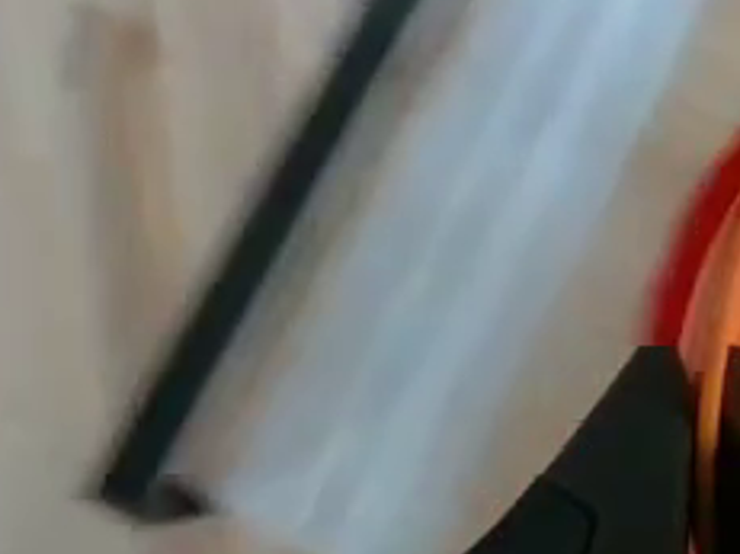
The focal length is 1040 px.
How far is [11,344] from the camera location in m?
0.395

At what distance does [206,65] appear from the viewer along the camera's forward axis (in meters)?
0.401

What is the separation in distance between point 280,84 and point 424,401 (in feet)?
0.685

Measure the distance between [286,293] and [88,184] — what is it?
0.200 meters

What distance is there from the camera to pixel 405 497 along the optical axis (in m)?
0.209

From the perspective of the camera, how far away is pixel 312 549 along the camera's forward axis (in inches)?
8.32

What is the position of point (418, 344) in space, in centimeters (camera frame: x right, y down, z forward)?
(1.0, 1.3, 21.5)

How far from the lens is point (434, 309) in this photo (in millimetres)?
215

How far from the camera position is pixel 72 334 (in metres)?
0.391

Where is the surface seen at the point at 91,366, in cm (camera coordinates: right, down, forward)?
(-9.1, 3.0, 38.7)

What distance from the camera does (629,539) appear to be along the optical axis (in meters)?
0.066

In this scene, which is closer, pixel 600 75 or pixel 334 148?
pixel 334 148

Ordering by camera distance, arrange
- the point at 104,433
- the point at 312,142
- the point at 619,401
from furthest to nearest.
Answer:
1. the point at 104,433
2. the point at 312,142
3. the point at 619,401

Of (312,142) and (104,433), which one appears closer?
(312,142)

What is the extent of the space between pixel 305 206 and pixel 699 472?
118mm

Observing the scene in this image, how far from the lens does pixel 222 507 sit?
8.51 inches

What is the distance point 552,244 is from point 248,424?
0.070 m

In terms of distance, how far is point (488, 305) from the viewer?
21.3cm

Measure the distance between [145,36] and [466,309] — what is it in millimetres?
238

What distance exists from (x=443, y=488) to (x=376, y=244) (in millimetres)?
51

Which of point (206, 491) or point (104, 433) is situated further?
point (104, 433)

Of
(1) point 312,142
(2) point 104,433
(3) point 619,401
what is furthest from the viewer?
(2) point 104,433

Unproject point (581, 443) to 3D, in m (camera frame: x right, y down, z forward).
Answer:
(0.017, 0.013, 0.082)
